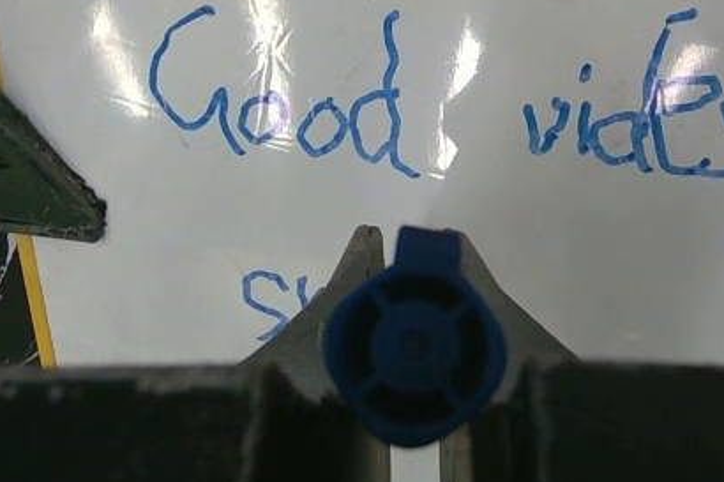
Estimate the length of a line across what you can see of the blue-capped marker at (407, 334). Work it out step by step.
Physical span ≈ 1.7 cm
Opposite edges: (380, 273), (451, 430)
Span in the image = √((451 − 380)² + (430 − 273)²) = 172 px
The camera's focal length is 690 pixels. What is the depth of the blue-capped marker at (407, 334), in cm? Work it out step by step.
Depth = focal length × physical span / span in the image = 690 × 1.7 / 172 = 6.8 cm
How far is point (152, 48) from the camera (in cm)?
20.8
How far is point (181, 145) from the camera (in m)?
0.22
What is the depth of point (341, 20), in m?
0.20
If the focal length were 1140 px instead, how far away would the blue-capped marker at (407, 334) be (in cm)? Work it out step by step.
Depth = focal length × physical span / span in the image = 1140 × 1.7 / 172 = 11.3 cm
